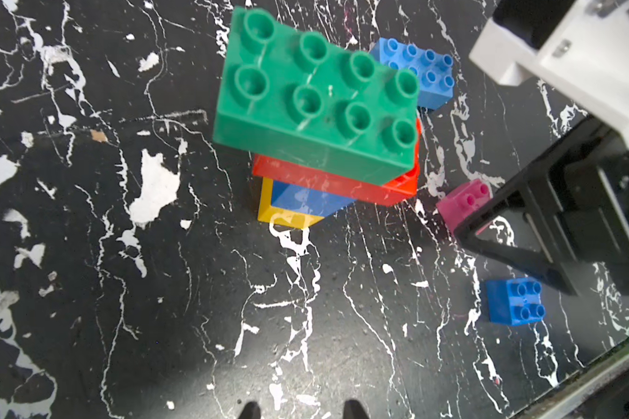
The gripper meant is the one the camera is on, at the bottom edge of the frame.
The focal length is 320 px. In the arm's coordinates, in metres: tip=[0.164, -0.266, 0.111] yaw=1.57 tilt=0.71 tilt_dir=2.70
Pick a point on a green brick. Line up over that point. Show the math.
Green brick: pixel (316, 106)
Going straight down, the gripper lands at: (247, 357)
Gap right in the picture ≈ -0.003 m
Gap up in the picture ≈ 0.084 m
Picture right, in the arm's axes = (cos(yaw), sin(yaw)) = (cos(1.57), sin(1.57)) = (0.001, 1.000)
Picture up, in the arm's axes = (-sin(yaw), cos(yaw)) = (-1.000, 0.001)
Move = gap right × picture right + gap up × picture up = -0.003 × (0.001, 1.000) + 0.084 × (-1.000, 0.001) = (-0.084, -0.003) m
New position = tip + move = (0.164, -0.266) + (-0.084, -0.003) = (0.080, -0.269) m
Distance to move = √((-0.084)² + (-0.003)²) = 0.084 m
Already lined up (within 0.02 m)? 0.084 ≥ 0.02, so no
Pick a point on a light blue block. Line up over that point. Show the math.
Light blue block: pixel (432, 66)
Going straight down, the gripper lands at: (247, 357)
Gap right in the picture ≈ 0.131 m
Gap up in the picture ≈ 0.195 m
Picture right, in the arm's axes = (cos(yaw), sin(yaw)) = (cos(1.57), sin(1.57)) = (0.001, 1.000)
Picture up, in the arm's axes = (-sin(yaw), cos(yaw)) = (-1.000, 0.001)
Move = gap right × picture right + gap up × picture up = 0.131 × (0.001, 1.000) + 0.195 × (-1.000, 0.001) = (-0.195, 0.131) m
New position = tip + move = (0.164, -0.266) + (-0.195, 0.131) = (-0.031, -0.135) m
Distance to move = √((-0.195)² + 0.131²) = 0.235 m
Already lined up (within 0.02 m)? 0.235 ≥ 0.02, so no
